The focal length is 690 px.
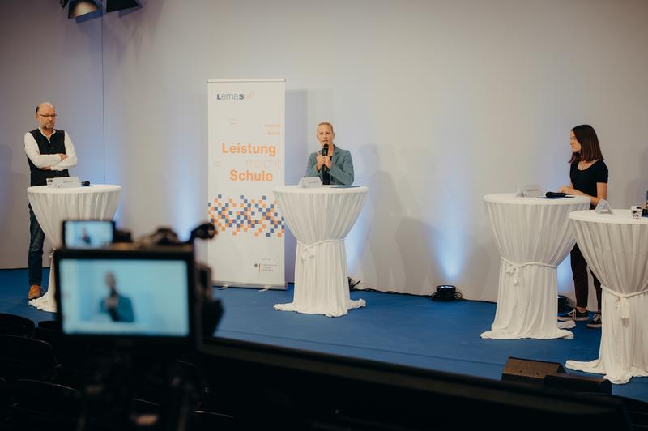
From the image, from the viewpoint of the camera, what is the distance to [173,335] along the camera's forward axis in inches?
55.3

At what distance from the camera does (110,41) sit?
25.6 ft

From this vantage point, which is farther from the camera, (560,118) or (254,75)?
(254,75)

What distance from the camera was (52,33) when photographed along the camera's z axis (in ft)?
25.7

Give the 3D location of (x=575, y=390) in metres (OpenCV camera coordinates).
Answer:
(0.98, 0.68, 2.69)

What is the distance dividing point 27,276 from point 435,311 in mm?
4397

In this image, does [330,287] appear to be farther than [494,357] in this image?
Yes

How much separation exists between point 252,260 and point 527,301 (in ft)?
9.53

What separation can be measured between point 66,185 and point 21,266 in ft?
8.49

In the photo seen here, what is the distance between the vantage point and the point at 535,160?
610 cm

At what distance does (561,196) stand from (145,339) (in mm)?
4192

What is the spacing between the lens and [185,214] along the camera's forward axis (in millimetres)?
7645

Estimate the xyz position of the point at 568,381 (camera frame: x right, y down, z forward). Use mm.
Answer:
(970, 661, 2752)

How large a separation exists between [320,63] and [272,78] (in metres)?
0.52

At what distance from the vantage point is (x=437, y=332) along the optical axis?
528 centimetres

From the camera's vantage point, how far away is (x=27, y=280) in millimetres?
7254

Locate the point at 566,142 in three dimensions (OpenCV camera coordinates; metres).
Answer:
(2.09, -0.63, 5.98)

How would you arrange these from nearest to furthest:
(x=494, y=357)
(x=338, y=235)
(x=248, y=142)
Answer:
(x=494, y=357) → (x=338, y=235) → (x=248, y=142)

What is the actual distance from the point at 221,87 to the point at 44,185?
1.89m

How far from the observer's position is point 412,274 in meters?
6.75

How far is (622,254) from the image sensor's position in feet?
13.2

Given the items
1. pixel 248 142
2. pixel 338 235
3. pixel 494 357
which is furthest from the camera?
pixel 248 142

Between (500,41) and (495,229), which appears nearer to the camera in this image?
(495,229)
